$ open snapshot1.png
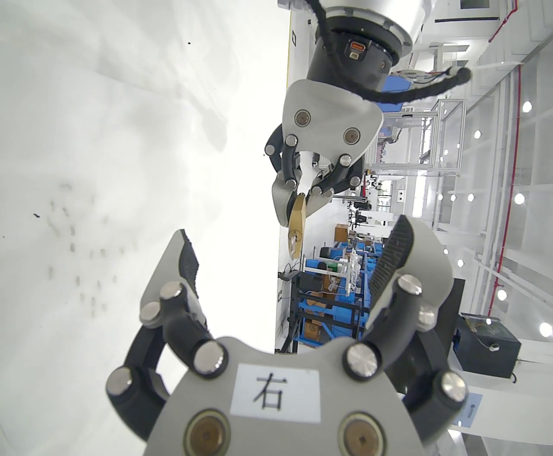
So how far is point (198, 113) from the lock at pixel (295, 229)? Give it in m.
0.21 m

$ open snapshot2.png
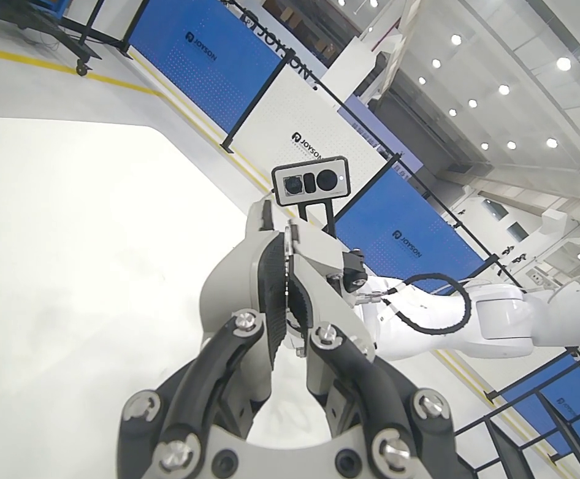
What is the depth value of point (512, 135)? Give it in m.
5.68 m

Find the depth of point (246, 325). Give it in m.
0.09 m

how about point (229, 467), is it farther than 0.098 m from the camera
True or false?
False

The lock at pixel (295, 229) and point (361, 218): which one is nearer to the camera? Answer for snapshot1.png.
The lock at pixel (295, 229)

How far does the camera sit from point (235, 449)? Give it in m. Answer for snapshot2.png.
0.06 m

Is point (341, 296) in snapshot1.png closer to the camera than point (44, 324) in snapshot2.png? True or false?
False

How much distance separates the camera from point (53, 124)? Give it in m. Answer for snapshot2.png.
0.43 m

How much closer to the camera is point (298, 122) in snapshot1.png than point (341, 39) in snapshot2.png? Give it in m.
5.56 m

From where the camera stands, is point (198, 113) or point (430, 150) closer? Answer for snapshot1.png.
Point (198, 113)

